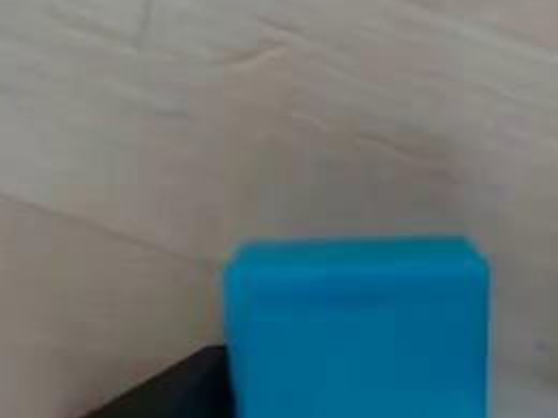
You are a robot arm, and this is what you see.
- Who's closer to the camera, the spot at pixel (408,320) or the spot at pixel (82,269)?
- The spot at pixel (408,320).
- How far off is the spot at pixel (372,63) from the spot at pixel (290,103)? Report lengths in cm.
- 1.3 centimetres.
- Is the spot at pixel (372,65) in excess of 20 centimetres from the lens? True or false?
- False.
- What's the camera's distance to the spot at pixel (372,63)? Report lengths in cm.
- 9.8 centimetres.
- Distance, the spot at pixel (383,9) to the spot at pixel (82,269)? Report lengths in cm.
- 5.8 centimetres.
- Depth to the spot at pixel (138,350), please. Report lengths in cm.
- 11.0 centimetres.
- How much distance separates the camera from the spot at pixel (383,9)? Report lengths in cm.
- 9.7 centimetres.
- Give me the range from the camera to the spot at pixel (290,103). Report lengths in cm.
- 10.0 centimetres.
